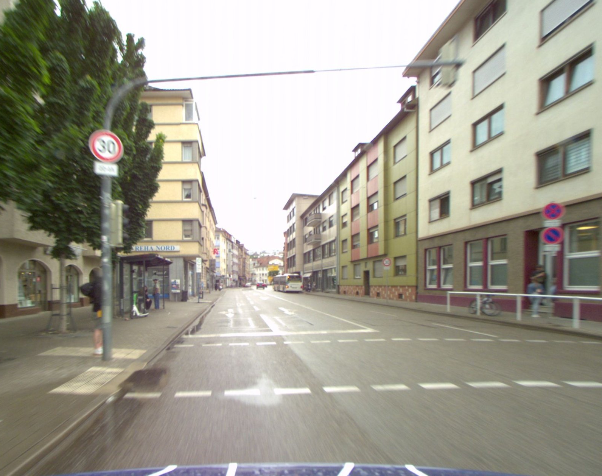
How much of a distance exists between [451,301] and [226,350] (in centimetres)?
1733

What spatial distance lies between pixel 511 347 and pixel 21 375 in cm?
1094

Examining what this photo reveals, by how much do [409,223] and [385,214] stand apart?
372 cm

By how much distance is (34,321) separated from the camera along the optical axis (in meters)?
11.5

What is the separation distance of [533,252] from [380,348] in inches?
471

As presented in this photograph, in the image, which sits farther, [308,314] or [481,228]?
[481,228]

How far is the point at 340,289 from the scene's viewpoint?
43323 mm

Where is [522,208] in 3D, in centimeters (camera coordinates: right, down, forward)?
(945, -110, 1788)

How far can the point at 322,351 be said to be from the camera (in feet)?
26.7

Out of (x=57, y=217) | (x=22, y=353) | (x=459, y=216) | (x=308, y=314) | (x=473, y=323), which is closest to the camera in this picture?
(x=22, y=353)

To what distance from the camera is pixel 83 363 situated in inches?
240

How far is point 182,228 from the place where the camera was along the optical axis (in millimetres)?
26896

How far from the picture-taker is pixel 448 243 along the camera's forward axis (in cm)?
2294

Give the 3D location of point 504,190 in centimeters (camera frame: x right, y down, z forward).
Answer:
(982, -215, 2024)

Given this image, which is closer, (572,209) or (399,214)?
(572,209)

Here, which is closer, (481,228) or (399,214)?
(481,228)

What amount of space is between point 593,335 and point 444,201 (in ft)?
45.7

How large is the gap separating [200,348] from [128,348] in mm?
1840

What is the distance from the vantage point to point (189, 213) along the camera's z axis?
27102 millimetres

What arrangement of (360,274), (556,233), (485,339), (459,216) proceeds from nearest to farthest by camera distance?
(485,339), (556,233), (459,216), (360,274)

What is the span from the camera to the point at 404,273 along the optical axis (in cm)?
2862

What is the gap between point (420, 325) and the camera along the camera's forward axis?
13.7 meters

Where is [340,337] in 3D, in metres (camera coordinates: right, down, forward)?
(1.07, 2.92, 10.11)
